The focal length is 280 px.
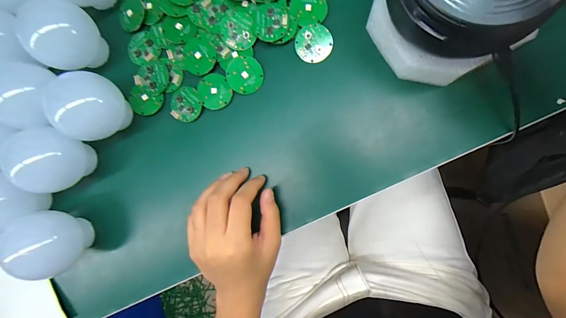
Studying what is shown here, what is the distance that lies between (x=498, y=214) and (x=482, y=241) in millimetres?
83

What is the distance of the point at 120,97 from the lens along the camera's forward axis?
0.26 meters

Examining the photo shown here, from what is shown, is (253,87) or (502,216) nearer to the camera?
(253,87)

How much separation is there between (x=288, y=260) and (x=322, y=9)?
1.098 ft

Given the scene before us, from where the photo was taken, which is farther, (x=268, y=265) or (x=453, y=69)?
(x=268, y=265)

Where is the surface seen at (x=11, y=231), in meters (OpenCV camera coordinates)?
(-0.228, 0.061, 0.233)

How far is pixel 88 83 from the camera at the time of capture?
9.53 inches

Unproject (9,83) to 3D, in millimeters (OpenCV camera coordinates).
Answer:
(-247, -68, 250)

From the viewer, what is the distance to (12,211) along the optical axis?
24.6 cm

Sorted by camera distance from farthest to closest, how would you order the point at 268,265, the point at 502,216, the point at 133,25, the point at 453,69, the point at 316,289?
1. the point at 502,216
2. the point at 316,289
3. the point at 133,25
4. the point at 268,265
5. the point at 453,69

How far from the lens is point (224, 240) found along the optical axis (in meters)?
0.23

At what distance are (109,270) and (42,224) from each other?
0.08 metres

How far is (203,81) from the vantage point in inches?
10.93

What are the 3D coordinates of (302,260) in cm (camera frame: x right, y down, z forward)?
(3.1, 15.8, 42.9)

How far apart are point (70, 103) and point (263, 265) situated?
21.7 centimetres

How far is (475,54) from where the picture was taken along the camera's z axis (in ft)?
0.68

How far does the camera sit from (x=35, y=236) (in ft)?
0.85

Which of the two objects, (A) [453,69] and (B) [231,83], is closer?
(A) [453,69]

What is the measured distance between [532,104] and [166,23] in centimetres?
35.3

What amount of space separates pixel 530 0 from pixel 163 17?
297 mm

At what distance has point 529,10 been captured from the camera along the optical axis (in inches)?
6.77

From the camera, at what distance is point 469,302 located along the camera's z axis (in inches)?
15.59

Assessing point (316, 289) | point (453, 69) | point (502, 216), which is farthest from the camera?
point (502, 216)
